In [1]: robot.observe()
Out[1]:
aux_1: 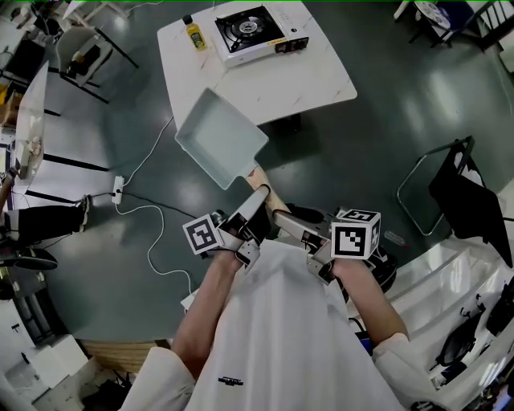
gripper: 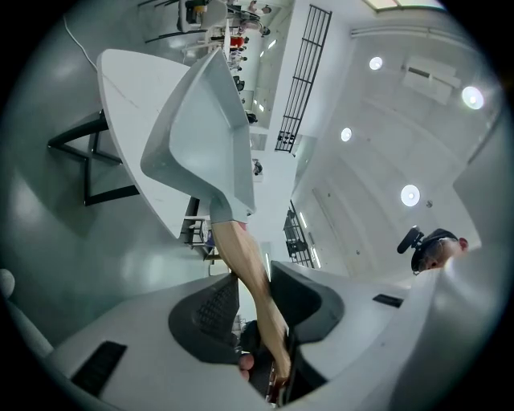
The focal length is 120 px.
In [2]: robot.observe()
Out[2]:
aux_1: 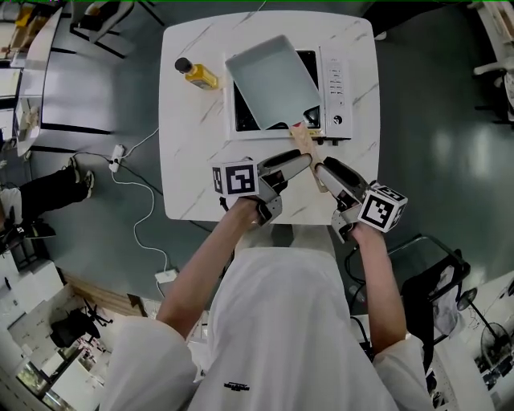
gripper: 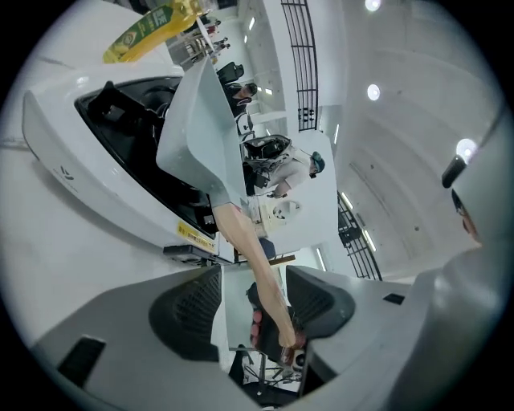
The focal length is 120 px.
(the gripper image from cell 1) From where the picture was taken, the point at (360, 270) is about 3.62 m away.
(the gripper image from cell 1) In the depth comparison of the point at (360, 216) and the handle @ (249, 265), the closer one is the handle @ (249, 265).
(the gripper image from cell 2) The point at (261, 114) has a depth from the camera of 3.57 m.
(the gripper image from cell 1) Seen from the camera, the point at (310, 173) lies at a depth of 6.14 m.
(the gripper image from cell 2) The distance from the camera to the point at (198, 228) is 0.15 m.
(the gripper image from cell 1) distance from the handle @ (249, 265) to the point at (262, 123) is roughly 5.71 m
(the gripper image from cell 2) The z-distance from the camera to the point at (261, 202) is 2.38 m.
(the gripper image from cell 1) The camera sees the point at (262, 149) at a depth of 5.13 m.
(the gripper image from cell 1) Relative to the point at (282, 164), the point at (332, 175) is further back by 0.81 m.
